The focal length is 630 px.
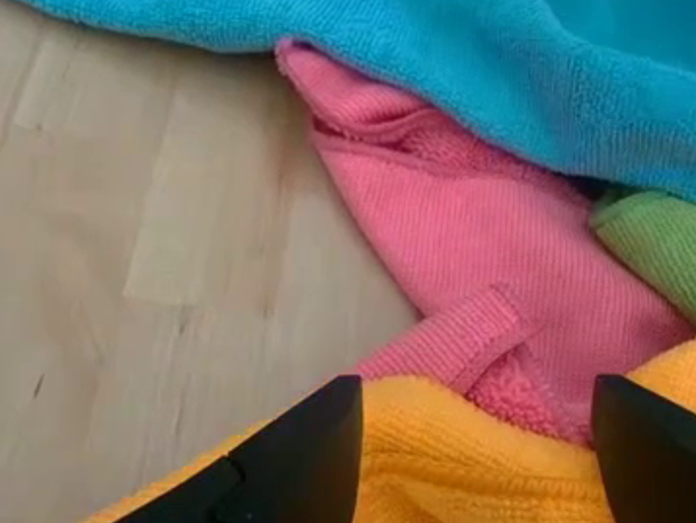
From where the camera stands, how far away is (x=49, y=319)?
194 mm

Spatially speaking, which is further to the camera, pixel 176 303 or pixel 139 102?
pixel 139 102

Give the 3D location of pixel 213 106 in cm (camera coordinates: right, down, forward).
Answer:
(-4.6, -5.5, 23.5)

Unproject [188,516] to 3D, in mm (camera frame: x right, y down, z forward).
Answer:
(-15, 24, 62)

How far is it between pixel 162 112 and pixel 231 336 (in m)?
0.085

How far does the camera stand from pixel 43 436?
0.180 m

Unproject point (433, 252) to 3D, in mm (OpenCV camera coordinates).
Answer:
(29, -3, 212)

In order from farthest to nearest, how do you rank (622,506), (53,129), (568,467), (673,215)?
(53,129) > (673,215) > (568,467) > (622,506)

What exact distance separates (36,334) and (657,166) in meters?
0.200

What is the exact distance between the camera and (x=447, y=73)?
0.224m

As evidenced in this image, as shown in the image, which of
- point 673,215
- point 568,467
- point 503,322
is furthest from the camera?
point 673,215

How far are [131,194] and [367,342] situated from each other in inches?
3.54

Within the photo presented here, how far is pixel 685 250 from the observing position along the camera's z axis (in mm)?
192

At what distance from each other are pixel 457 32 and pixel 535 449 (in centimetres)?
14.8

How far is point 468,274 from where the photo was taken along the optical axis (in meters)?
0.208

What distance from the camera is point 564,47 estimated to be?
0.209 metres

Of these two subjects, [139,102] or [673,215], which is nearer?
[673,215]

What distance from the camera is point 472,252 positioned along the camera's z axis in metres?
0.210

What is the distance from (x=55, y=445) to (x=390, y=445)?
0.306 ft

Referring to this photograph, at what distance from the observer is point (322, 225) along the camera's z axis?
22.1 centimetres

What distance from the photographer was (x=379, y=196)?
0.719ft

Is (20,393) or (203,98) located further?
(203,98)

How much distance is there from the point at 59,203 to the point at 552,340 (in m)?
0.161
